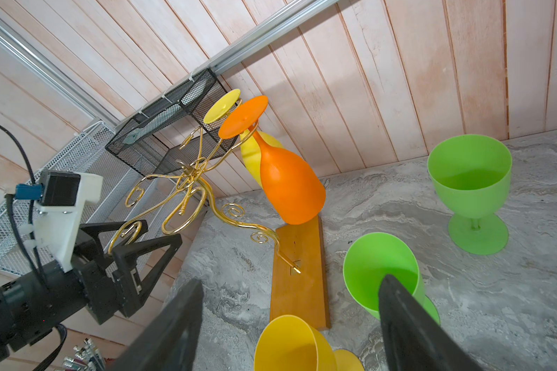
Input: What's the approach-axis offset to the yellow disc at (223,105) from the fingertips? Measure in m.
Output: 0.318 m.
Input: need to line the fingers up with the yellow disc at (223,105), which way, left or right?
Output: Left.
